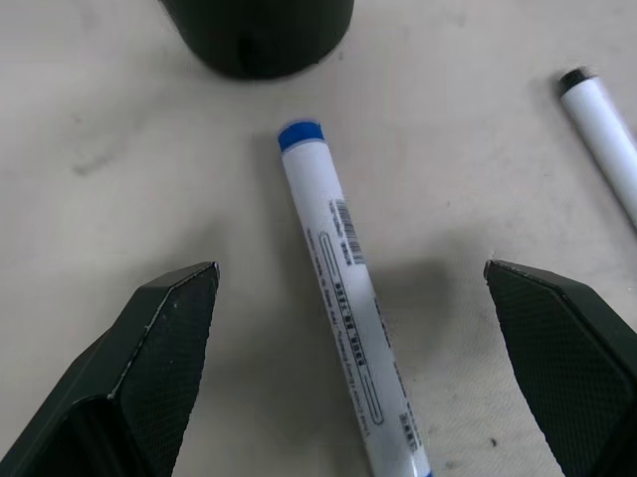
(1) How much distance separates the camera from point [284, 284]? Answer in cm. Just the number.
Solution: 11.9
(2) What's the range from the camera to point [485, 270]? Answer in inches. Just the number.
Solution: 4.0
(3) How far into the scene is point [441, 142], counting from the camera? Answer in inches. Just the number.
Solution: 5.2
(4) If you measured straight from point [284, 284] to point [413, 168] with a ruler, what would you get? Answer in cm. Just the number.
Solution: 5.7
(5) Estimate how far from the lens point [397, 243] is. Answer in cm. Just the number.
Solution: 12.2
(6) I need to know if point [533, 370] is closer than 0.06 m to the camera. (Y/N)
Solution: N
